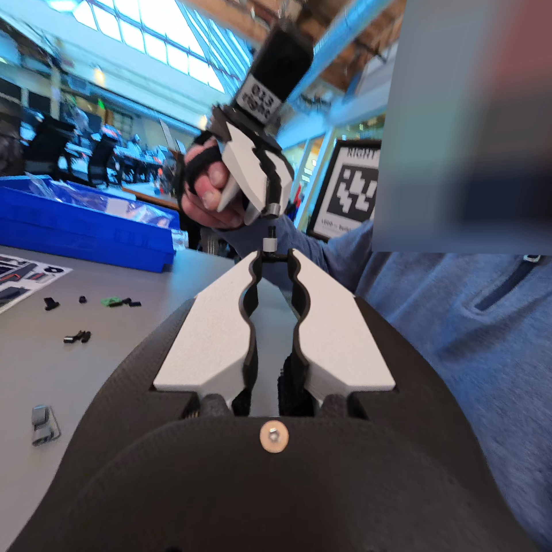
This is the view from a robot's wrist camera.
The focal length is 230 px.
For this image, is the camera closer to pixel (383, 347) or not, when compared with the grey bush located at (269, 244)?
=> yes
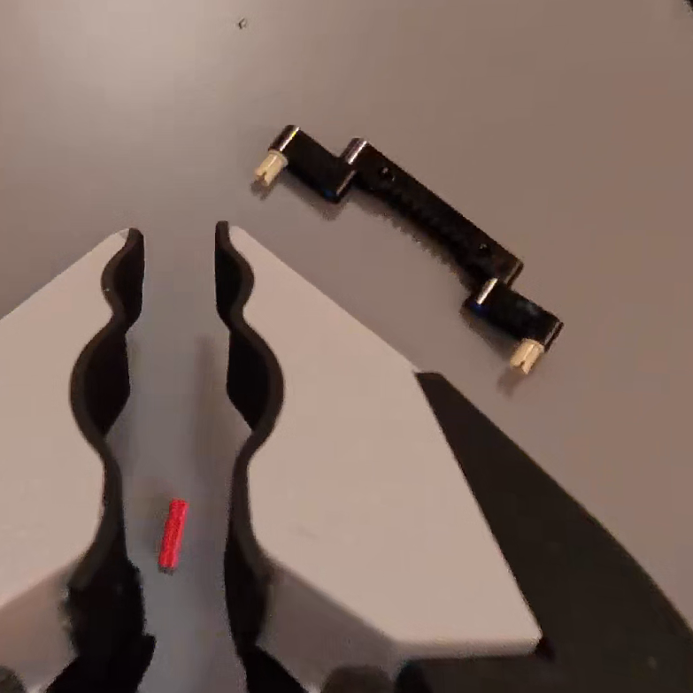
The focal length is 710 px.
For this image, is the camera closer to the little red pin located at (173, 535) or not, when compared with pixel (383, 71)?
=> yes
